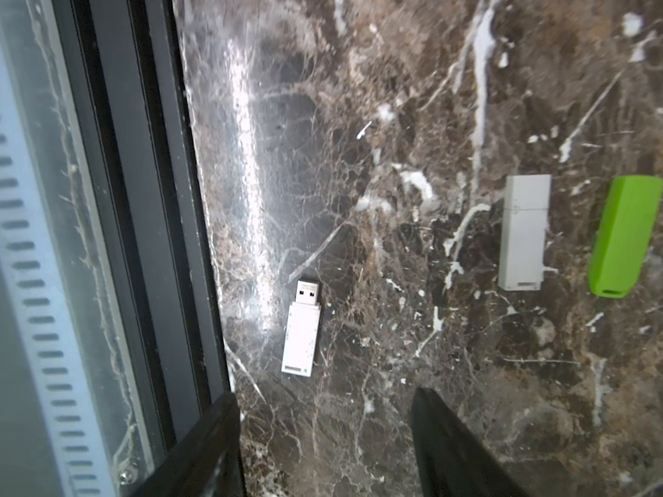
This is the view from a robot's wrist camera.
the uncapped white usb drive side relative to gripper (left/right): left
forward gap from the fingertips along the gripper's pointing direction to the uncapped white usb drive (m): 0.06
